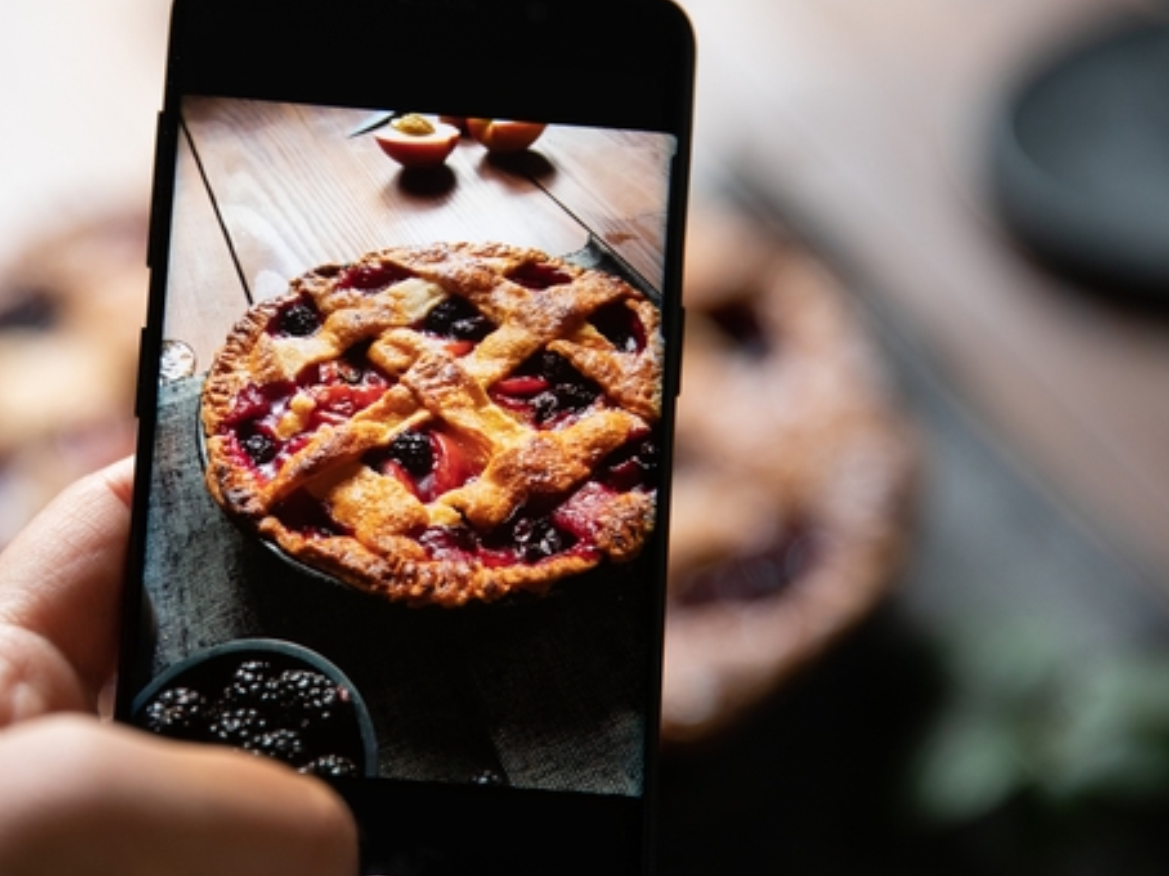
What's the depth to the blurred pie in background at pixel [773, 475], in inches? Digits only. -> 24.6
